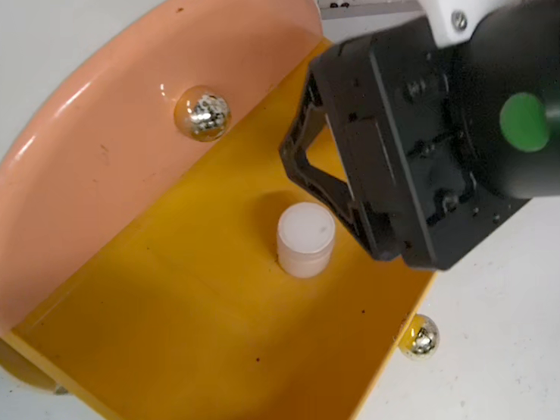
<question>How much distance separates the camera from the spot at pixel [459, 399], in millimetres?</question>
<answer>381 millimetres</answer>
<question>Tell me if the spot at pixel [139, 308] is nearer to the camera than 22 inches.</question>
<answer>yes</answer>
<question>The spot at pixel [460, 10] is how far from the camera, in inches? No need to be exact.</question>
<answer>5 inches</answer>
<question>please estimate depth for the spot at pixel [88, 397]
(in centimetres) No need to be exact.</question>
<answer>23 centimetres</answer>
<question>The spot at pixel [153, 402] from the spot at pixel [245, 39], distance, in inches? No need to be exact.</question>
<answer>7 inches</answer>
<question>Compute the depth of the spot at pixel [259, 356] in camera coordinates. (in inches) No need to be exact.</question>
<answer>12 inches</answer>
